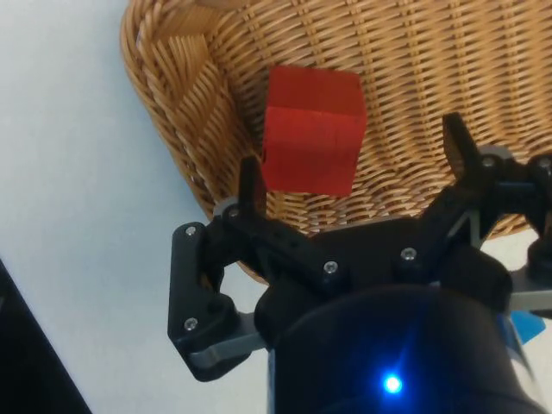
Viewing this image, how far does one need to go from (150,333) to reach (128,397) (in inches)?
4.02

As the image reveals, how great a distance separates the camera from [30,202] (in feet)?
1.23

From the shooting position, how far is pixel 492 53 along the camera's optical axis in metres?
0.29

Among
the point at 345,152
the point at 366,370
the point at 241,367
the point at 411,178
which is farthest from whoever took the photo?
the point at 241,367

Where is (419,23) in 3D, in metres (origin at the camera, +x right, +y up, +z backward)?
(0.075, 0.103, -0.281)

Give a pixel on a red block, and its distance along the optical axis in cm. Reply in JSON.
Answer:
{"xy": [310, 130], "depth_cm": 25.6}

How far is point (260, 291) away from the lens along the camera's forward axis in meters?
0.42

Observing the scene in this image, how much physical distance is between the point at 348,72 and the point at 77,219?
22.2 cm

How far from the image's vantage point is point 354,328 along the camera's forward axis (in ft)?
0.37

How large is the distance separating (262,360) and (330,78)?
293 mm

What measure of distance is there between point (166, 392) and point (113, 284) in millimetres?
151

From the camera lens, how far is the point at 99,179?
36.0cm

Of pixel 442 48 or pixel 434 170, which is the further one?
pixel 434 170

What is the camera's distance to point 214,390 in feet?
1.68

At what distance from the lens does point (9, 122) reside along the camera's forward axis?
13.16 inches

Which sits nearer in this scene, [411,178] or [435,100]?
[435,100]

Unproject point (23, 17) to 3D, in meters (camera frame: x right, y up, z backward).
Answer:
(-0.140, 0.110, -0.292)

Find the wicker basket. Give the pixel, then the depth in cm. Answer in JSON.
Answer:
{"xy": [172, 78], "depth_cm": 25.5}

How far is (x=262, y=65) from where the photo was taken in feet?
0.96
